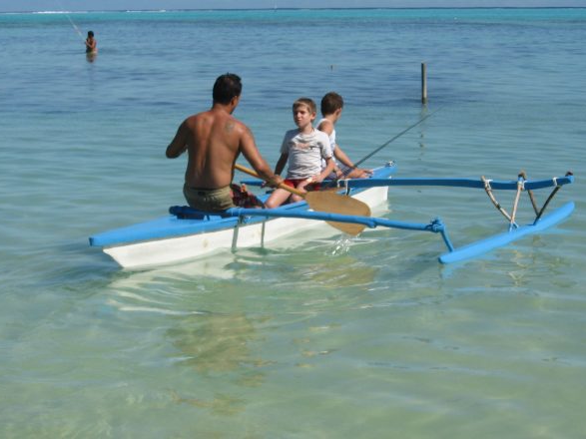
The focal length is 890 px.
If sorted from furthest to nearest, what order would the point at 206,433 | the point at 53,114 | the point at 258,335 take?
the point at 53,114 → the point at 258,335 → the point at 206,433

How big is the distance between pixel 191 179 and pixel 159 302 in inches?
45.3

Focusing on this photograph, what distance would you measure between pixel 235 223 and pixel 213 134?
104cm

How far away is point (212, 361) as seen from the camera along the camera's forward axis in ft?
18.4

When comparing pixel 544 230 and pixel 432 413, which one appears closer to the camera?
pixel 432 413

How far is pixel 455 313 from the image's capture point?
649 cm

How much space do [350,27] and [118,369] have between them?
75443 millimetres

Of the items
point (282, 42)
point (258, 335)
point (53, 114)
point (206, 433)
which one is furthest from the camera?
point (282, 42)

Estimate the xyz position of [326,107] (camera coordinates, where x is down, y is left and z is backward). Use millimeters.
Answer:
(-1130, -341, -8958)

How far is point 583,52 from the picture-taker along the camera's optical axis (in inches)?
1448

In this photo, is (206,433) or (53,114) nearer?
(206,433)

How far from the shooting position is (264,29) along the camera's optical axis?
76523 mm

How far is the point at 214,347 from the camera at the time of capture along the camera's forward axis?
5847 millimetres

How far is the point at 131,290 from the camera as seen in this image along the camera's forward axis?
22.9 ft

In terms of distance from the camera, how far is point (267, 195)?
28.4 ft

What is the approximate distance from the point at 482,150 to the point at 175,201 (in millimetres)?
5654

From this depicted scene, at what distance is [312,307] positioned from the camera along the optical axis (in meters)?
6.59

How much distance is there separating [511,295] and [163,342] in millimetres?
2716

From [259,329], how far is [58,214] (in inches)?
168

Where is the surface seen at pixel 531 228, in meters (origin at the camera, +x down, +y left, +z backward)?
(0.09, -2.24, -8.42)

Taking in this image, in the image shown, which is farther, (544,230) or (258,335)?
(544,230)

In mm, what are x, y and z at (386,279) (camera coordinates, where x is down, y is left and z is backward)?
(494, -767, -7301)

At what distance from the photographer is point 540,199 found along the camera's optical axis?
10451mm
